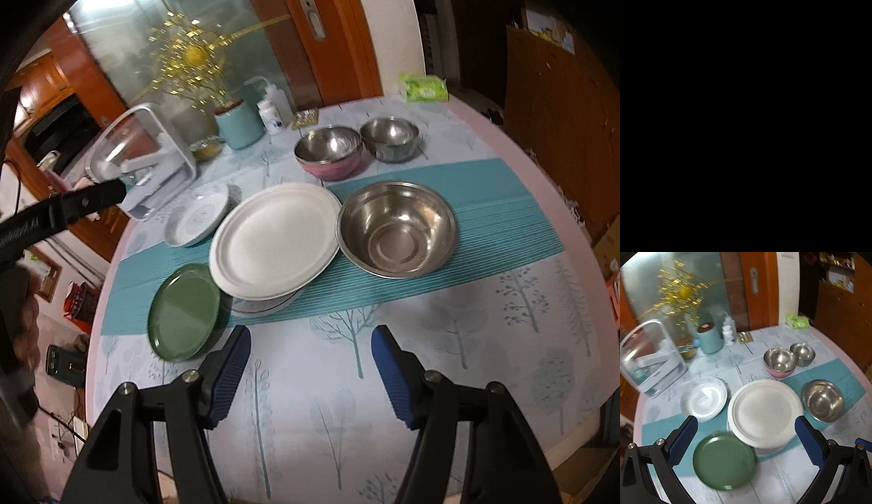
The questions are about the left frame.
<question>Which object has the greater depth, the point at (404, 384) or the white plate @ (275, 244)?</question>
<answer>The white plate @ (275, 244)</answer>
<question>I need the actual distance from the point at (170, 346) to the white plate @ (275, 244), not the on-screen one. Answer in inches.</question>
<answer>About 10 inches</answer>
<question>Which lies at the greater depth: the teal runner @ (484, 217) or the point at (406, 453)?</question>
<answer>The teal runner @ (484, 217)</answer>
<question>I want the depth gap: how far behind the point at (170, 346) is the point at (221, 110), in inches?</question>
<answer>About 7 inches</answer>
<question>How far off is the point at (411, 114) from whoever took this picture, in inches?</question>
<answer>About 18 inches</answer>
